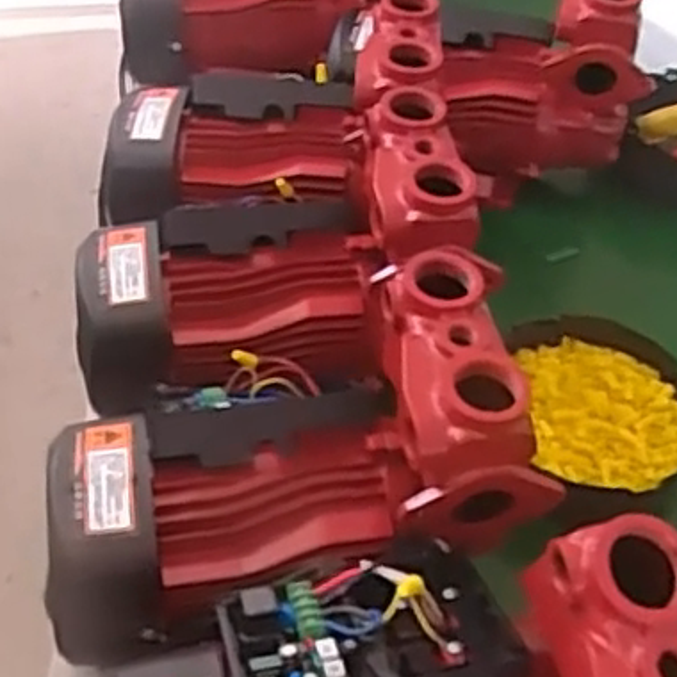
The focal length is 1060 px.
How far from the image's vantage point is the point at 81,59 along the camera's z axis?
6.970 ft

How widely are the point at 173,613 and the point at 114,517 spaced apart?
0.190ft

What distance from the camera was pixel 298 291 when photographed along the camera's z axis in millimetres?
667

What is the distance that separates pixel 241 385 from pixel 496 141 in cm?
33.2

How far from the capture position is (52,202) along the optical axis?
1856 mm

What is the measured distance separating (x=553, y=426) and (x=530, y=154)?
0.25 metres

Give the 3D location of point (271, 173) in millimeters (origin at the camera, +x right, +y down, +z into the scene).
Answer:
(-48, -118, 749)

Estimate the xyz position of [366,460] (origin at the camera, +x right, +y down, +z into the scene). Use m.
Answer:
(0.014, 0.064, 0.574)

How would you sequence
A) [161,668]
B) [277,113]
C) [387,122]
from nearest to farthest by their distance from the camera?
1. [161,668]
2. [387,122]
3. [277,113]

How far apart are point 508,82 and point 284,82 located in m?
0.18

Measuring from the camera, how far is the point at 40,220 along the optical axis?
182.4 centimetres

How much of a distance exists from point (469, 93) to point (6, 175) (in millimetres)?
1309

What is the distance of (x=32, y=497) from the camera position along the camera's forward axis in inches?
59.24

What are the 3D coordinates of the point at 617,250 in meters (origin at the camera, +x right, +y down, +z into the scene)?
(0.230, -0.074, 0.881)

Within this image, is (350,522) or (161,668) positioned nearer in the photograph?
(161,668)

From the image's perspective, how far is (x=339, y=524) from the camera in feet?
1.87

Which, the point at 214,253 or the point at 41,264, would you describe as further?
the point at 41,264

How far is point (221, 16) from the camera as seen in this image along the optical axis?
90.2 cm

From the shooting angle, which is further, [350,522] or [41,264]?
[41,264]

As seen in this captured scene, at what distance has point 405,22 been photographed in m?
0.70

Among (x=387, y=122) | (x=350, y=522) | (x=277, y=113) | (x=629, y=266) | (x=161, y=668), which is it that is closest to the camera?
(x=161, y=668)

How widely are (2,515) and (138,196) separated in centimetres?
88.6

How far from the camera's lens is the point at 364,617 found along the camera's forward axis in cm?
48.6
